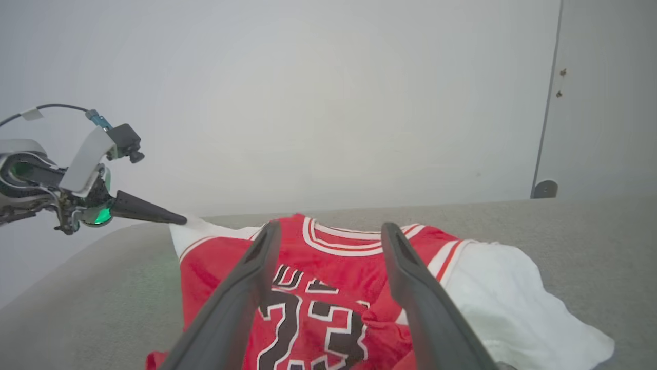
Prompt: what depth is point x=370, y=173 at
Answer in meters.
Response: 0.581 metres

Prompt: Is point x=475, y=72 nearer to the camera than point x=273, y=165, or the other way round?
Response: point x=475, y=72

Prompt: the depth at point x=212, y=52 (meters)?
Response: 0.520 metres

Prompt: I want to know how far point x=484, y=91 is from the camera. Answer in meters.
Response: 0.457 metres

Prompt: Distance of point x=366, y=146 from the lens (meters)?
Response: 0.554 metres

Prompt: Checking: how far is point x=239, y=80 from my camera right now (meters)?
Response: 0.539 metres

